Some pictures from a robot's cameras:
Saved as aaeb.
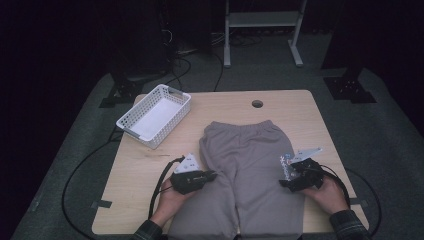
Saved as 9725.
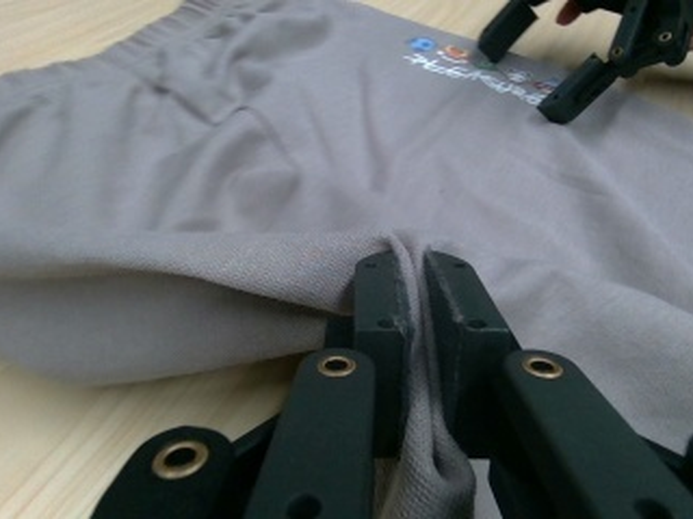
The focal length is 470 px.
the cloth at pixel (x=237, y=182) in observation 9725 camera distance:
9 in
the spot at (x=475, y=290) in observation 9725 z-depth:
3 in
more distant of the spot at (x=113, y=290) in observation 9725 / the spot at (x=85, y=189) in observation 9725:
the spot at (x=85, y=189) in observation 9725
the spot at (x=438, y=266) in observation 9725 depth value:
4 in
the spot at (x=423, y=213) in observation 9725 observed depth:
9 in
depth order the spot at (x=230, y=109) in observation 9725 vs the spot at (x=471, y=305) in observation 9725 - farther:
the spot at (x=230, y=109) in observation 9725
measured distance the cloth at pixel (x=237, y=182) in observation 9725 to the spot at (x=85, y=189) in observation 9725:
3 in
